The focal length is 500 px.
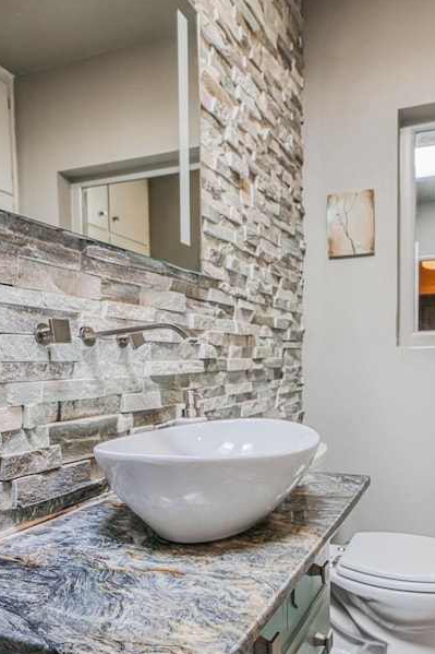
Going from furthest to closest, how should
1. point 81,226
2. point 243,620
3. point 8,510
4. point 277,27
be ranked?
point 277,27 > point 81,226 > point 8,510 > point 243,620

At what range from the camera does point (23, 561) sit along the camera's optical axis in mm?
710

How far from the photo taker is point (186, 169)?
140 centimetres

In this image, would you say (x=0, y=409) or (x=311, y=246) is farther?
(x=311, y=246)

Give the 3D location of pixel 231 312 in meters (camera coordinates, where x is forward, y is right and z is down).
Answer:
(1.62, 0.05, -0.04)

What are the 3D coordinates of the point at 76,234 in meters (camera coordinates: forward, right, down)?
(1.04, -0.27, -0.18)

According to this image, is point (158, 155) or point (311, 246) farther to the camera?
point (311, 246)

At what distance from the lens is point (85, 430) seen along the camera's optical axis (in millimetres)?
1009

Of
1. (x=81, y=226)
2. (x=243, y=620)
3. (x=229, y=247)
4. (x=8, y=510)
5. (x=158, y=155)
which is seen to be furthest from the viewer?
(x=229, y=247)

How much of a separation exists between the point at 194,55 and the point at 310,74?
0.99m

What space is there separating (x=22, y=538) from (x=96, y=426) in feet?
0.92

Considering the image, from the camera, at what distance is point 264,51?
188 cm

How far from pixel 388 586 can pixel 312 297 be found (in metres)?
1.23

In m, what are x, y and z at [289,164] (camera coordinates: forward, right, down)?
(2.10, 0.30, -0.65)

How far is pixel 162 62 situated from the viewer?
4.35 ft

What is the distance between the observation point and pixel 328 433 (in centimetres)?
215

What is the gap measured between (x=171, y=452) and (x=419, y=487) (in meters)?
1.34

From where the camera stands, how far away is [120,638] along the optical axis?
501 mm

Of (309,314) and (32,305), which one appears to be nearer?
(32,305)

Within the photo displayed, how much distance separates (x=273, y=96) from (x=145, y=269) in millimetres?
1084

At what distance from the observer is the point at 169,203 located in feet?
4.36

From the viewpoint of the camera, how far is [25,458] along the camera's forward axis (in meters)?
0.87

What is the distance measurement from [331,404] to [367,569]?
80cm
